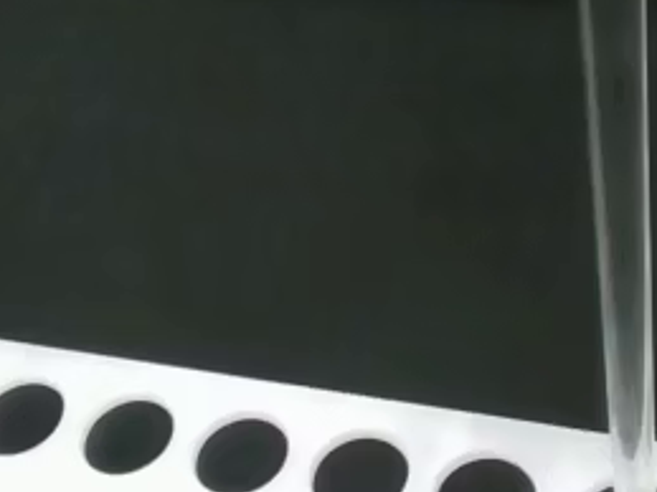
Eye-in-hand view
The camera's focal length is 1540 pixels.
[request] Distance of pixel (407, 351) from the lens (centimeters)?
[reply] about 47.7 cm
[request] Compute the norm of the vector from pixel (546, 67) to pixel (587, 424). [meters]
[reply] about 0.154 m
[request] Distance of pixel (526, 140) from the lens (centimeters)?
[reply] about 52.7 cm
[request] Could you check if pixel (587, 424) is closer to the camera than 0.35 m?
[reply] no
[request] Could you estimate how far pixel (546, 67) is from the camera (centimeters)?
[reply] about 54.9 cm
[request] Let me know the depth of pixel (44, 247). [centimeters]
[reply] about 53.7 cm
